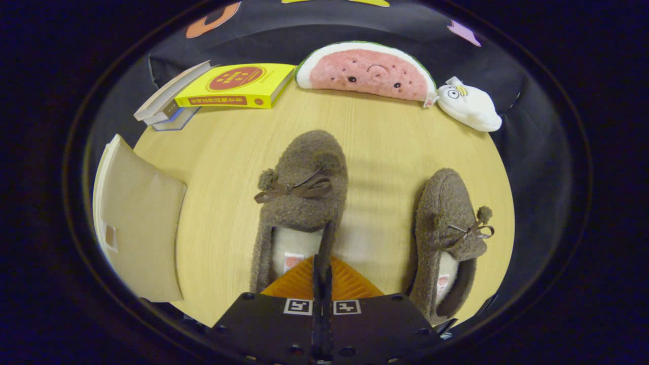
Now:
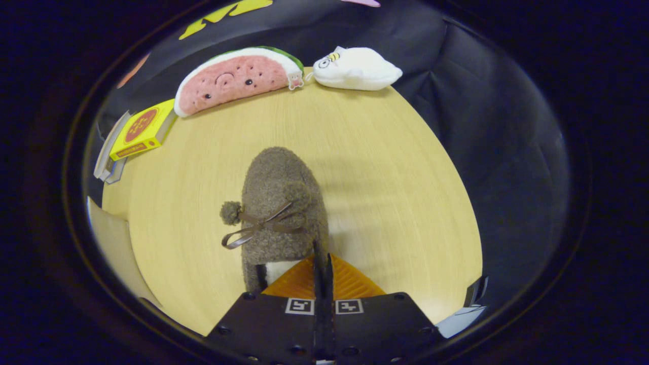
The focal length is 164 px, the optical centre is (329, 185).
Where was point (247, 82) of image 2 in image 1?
[396, 84]
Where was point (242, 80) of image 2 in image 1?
[394, 81]
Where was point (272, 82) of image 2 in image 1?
[414, 94]
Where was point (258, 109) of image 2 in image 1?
[398, 114]
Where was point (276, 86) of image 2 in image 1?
[414, 98]
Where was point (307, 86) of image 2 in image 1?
[431, 107]
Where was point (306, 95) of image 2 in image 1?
[430, 115]
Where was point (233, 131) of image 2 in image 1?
[382, 129]
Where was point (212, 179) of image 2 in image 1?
[369, 173]
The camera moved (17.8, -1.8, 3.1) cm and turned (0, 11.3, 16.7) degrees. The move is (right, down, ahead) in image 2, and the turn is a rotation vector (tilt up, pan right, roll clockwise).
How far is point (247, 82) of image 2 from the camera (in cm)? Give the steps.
Match in image 1: (396, 84)
Lens distortion: too large to triangulate
Depth by eye ≈ 23.1 cm
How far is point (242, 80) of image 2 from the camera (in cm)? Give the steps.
Match in image 1: (394, 81)
Lens distortion: too large to triangulate
Depth by eye ≈ 22.2 cm
